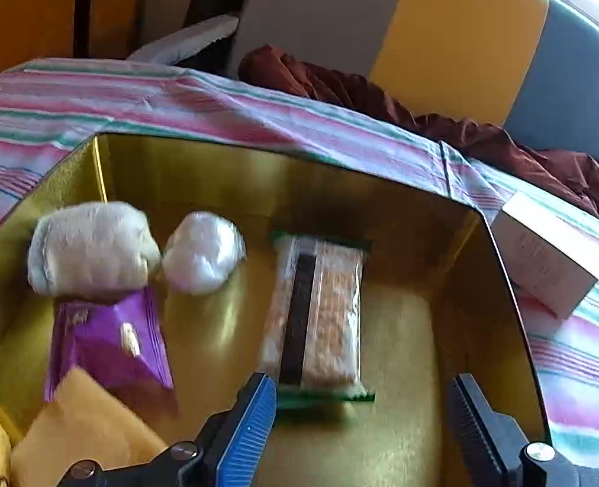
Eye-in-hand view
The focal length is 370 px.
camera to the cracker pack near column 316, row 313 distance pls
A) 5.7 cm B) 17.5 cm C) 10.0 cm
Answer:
B
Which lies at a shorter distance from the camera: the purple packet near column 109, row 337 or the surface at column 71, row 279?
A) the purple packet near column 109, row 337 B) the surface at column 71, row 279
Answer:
A
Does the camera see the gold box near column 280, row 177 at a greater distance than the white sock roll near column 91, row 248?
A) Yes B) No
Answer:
A
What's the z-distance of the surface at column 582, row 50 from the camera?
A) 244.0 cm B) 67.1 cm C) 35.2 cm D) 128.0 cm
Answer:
B
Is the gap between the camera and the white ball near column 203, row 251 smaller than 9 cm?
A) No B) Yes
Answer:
A
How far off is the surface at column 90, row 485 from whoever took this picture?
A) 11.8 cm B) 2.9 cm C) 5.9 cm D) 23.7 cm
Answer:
C
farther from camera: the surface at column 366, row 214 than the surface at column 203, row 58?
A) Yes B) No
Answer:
B
